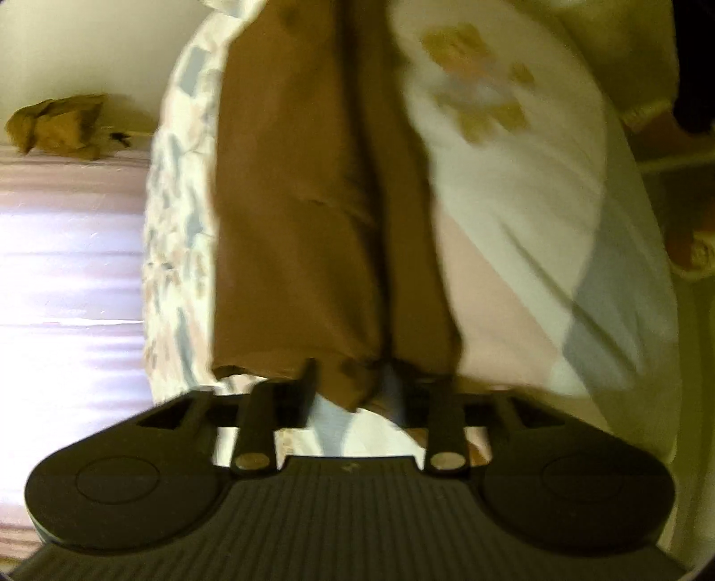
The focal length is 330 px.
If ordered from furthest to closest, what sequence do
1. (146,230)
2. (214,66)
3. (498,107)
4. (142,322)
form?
(142,322) → (146,230) → (214,66) → (498,107)

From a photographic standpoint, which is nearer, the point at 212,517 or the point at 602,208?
the point at 212,517

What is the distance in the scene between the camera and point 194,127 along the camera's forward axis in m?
0.59

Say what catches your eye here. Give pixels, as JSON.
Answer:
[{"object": "big brown cloth garment", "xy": [291, 233]}]

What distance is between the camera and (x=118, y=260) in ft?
5.25

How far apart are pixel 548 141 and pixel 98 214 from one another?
2263 millimetres

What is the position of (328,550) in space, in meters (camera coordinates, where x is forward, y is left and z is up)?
(0.038, 0.004, -0.041)

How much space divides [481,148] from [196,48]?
91.9 cm

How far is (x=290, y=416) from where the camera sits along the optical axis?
0.09 meters

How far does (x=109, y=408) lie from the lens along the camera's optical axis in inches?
52.95

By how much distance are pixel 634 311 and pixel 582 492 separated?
5.8 cm

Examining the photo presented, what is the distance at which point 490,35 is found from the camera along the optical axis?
3.83 inches

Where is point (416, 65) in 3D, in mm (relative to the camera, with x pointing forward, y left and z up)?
(123, -29, 99)

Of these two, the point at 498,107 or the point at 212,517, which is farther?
the point at 498,107

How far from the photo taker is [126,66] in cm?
138.0

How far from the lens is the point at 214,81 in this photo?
515 millimetres

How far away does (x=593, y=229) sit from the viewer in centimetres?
8.0

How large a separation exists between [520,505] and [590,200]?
8.7 cm
